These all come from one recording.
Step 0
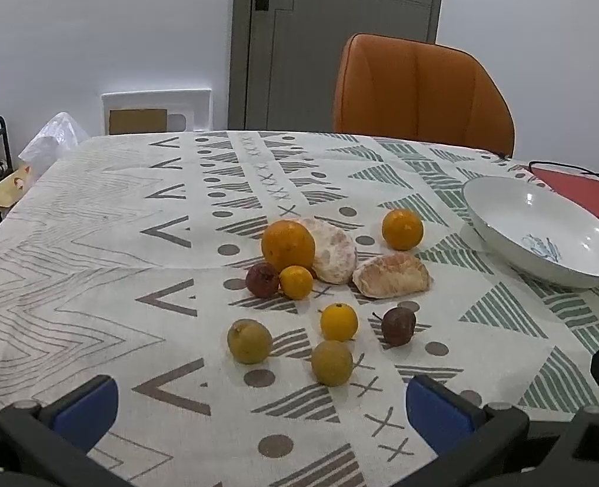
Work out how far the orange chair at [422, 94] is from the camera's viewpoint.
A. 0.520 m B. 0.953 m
B.
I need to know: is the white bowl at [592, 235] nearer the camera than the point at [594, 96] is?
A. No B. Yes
B.
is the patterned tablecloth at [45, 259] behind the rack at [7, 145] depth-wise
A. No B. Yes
A.
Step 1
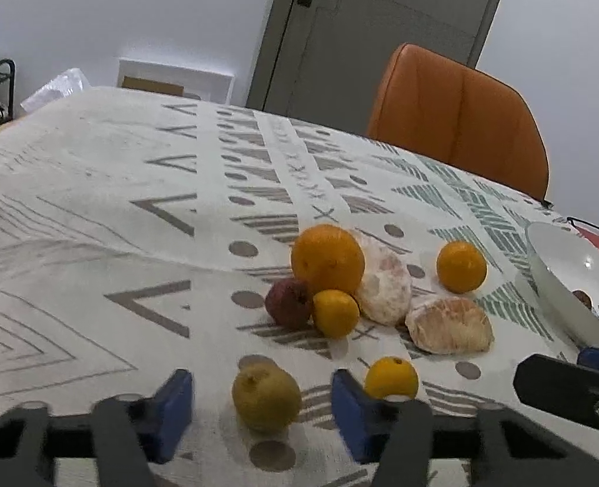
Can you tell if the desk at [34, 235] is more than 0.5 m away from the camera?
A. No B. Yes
A.
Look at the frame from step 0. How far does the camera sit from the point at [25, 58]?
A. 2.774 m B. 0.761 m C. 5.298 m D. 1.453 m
D.
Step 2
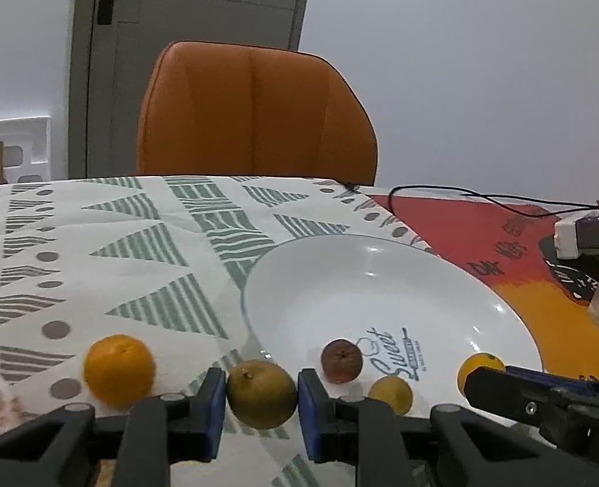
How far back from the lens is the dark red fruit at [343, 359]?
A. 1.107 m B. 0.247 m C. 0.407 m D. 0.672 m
B.
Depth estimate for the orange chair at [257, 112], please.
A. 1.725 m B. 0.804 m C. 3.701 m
B.
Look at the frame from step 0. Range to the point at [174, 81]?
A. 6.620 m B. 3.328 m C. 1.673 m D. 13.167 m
C.
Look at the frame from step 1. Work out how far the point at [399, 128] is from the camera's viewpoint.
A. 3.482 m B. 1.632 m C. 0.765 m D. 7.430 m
C.
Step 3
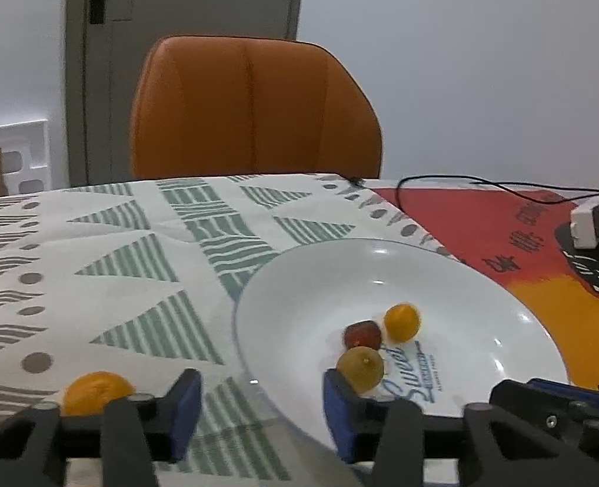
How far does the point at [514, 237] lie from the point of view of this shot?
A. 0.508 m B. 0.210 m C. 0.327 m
A.
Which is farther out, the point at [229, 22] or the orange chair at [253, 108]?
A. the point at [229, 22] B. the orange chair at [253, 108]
A.
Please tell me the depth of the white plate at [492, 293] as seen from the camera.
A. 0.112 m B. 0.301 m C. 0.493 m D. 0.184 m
B.
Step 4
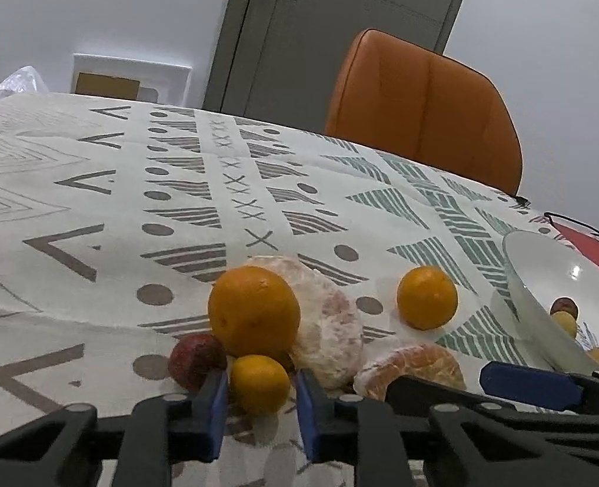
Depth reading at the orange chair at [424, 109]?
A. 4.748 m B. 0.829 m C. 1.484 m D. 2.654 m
B.
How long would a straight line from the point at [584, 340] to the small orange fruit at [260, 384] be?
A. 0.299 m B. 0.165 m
A.
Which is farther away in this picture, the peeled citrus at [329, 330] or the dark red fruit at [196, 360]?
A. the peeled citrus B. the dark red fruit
A.
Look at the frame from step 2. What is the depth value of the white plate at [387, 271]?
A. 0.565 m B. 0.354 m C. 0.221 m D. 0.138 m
B.
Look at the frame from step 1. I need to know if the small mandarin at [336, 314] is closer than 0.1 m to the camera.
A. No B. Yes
A.
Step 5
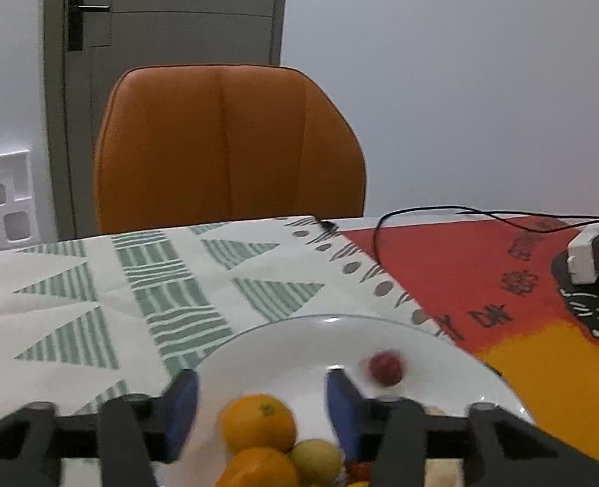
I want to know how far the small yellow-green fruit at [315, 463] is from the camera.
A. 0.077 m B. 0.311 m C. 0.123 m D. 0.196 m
D.
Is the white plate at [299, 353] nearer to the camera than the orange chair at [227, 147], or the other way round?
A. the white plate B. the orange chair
A.
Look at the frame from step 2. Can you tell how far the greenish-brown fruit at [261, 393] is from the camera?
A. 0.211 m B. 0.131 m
B.
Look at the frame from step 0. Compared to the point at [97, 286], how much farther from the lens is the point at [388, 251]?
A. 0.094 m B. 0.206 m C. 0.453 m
A.
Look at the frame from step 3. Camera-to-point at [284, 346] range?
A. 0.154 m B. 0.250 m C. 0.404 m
B.
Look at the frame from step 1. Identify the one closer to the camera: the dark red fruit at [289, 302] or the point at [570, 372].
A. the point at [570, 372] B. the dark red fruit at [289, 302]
A.
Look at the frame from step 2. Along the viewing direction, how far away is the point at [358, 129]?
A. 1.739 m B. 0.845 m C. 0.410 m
B.
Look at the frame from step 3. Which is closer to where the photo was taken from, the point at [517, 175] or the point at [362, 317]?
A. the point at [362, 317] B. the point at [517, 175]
A.
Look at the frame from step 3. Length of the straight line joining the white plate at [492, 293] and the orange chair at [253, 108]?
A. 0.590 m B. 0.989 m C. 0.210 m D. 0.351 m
A.
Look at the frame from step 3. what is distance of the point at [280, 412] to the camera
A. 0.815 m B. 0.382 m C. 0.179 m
C.
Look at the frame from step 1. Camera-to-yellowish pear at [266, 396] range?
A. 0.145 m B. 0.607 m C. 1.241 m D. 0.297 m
A.
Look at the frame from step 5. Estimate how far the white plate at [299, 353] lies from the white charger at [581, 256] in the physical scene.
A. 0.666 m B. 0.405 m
B.
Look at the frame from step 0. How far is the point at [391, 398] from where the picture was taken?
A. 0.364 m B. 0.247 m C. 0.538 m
B.
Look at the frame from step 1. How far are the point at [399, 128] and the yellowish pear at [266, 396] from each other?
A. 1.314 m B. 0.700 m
B.
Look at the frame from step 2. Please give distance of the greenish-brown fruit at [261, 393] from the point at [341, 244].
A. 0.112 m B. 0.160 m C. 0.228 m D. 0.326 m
C.
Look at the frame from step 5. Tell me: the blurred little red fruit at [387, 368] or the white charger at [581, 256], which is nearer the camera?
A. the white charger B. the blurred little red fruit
B.
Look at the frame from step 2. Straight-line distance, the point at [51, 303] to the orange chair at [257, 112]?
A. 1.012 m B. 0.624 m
B.
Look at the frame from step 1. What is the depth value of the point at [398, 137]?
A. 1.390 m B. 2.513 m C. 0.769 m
C.
